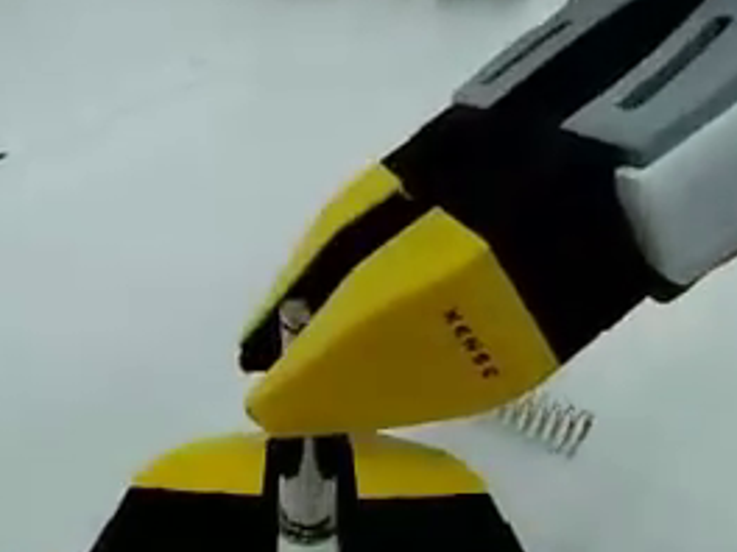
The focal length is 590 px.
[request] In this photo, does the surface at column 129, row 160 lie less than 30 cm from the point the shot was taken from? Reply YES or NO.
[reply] NO
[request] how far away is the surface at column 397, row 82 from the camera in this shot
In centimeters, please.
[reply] ~49.3 cm
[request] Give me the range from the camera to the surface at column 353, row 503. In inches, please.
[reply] ~3.3 in
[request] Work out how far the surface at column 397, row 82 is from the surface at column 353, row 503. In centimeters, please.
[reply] ~45.6 cm
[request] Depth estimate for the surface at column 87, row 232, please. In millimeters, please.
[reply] ~319 mm
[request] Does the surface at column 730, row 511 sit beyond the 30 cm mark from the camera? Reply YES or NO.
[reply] NO
